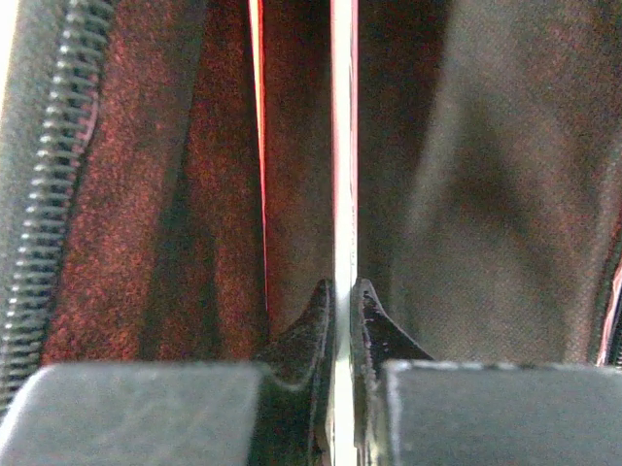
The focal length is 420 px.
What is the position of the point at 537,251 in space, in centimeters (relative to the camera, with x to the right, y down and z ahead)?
(10.1, 0.8, 17.7)

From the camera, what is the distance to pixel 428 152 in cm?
19.1

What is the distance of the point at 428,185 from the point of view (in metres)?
0.194

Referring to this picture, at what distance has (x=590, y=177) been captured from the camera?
0.513 feet

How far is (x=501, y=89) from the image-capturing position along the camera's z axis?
0.555ft

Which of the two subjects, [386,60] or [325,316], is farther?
[386,60]

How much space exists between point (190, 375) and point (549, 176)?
175 millimetres

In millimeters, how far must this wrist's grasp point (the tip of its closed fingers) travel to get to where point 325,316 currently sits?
43

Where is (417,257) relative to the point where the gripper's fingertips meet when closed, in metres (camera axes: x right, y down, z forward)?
(0.040, -0.008, 0.053)

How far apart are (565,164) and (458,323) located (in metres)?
0.085

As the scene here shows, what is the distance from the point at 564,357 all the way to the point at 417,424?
0.182 m

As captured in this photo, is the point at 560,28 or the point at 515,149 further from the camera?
the point at 515,149

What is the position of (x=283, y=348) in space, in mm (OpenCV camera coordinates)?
(-5, 24, 87)

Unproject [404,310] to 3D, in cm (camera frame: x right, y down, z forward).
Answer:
(4.6, 3.8, 20.3)

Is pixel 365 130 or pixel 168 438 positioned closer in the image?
pixel 168 438

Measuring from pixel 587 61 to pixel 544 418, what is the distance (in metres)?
0.164

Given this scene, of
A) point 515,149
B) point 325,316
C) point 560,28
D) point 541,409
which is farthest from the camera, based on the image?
point 515,149

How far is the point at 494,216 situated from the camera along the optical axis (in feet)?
0.606

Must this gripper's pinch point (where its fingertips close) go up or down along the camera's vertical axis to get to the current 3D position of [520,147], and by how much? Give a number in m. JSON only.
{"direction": "up", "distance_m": 0.057}

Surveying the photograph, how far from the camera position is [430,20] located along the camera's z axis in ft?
0.580

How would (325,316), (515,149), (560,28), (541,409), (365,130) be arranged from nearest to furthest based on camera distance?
(541,409) → (325,316) → (560,28) → (515,149) → (365,130)

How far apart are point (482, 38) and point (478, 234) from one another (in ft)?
0.276

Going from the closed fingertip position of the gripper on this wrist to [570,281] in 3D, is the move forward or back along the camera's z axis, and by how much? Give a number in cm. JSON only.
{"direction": "forward", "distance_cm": 2.2}

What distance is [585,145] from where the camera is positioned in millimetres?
155

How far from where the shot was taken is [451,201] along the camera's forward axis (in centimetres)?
19.2

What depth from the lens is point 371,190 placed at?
20.1 centimetres

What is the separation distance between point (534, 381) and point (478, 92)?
0.554ft
